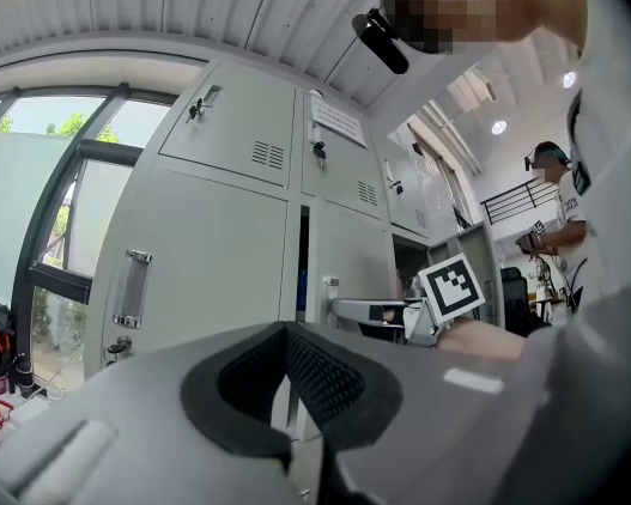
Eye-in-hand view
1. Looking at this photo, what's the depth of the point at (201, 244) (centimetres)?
Around 24.4cm
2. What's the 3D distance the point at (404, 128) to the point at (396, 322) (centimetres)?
Around 321.7cm
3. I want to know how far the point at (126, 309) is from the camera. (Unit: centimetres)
Around 16.7cm
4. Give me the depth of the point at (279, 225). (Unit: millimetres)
Around 324mm
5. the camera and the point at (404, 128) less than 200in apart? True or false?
True
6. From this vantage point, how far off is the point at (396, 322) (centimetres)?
Around 22.2cm
